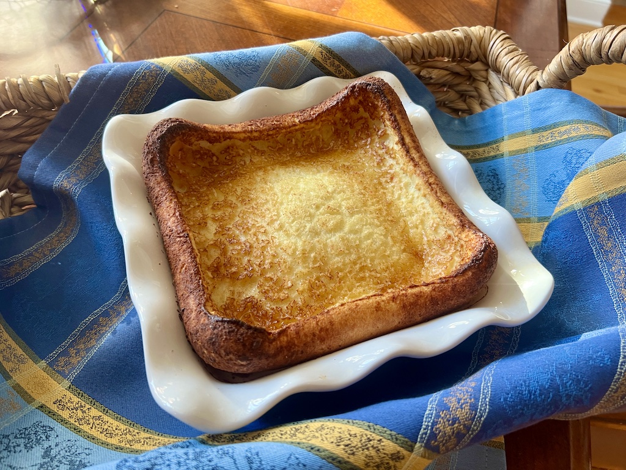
Question: Does the golden brown crust surpass 9 centimetres in width? Return a boolean.
Answer: True

Question: I'm about to grab the scalloped rim of dish. How wide is it? Use a full sentence.
Answer: The scalloped rim of dish is roughly 26.0 centimetres across.

